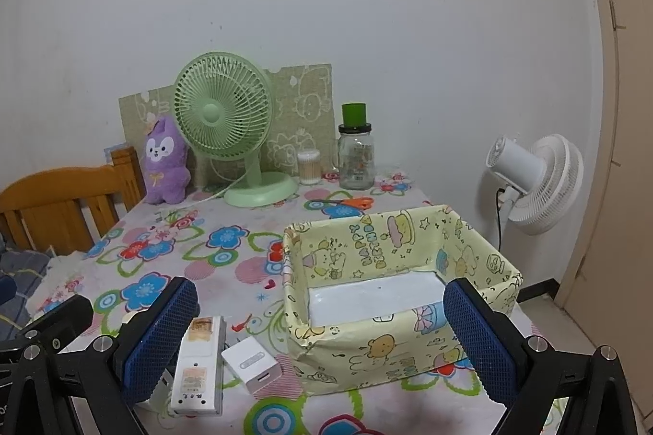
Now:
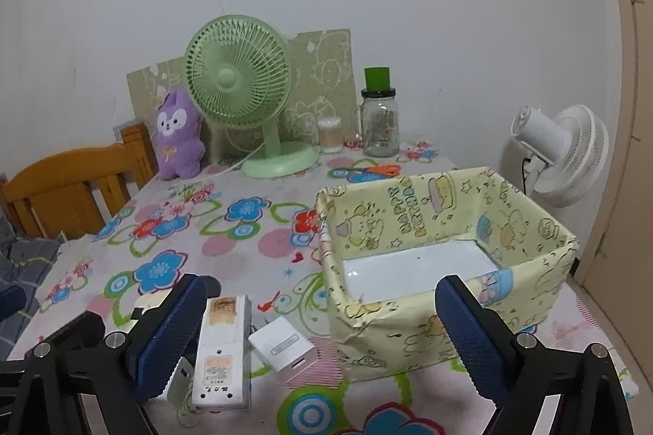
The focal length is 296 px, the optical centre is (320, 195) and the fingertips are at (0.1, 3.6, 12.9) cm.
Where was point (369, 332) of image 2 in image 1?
[315, 351]
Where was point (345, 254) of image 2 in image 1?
[311, 283]
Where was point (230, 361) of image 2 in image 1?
[204, 373]
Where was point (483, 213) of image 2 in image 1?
[441, 247]
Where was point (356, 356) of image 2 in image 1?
[309, 371]
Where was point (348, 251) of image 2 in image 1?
[314, 280]
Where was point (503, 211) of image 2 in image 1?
[457, 246]
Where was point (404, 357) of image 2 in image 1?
[351, 375]
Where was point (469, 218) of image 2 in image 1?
[428, 252]
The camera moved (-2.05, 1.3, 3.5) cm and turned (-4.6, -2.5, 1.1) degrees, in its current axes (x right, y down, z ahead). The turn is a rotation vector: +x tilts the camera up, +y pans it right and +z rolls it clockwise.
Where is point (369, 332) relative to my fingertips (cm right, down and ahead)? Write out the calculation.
Match in image 1: (315, 351)
Lens distortion: too large to triangulate
Depth ≈ 15.2 cm
Right of the camera ≈ 2.8 cm
Down from the camera ≈ 7.7 cm
Offset = (right, down, depth) - fingertips = (2.8, 7.7, 15.2) - (0.1, 3.6, 12.9) = (2.7, 4.1, 2.3) cm
Is that point where the fingertips would close? no
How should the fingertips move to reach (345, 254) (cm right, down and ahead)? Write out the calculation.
Match in image 1: (311, 283)
Lens distortion: small
Corrected for the turn = (311, 283) rotated by (4.6, 2.5, -1.1) degrees = (325, 258)
Parallax in x = 325 - 345 = -20 px
Pixels from centre = 325 - 320 = 5 px
Depth = (focal length · move right - pixels from centre · move ahead) / parallax = (296 · (-2.05) - 5 · 3.5) / (-20) = (-606.8 - 17.5) / (-20) = -624.3 / (-20) = 31.2 cm
Right of the camera = (x - centre x) · depth / focal length = (345 - 320) · 31.2 / 296 = 2.6 cm
Down from the camera = (y - centre y) · depth / focal length = (254 - 195) · 31.2 / 296 = 6.2 cm
Offset = (right, down, depth) - fingertips = (2.6, 6.2, 31.2) - (0.1, 3.6, 12.9) = (2.5, 2.6, 18.3) cm
Is that point where the fingertips would close? no
